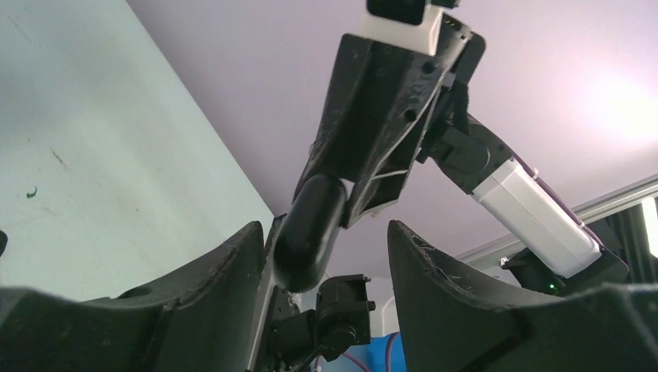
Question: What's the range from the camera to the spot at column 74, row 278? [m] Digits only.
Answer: 0.261

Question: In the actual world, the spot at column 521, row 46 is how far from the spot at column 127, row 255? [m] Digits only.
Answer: 0.665

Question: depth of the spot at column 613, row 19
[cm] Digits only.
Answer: 55.8

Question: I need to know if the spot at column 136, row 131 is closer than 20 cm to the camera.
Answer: no

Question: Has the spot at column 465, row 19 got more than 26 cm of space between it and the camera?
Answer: yes

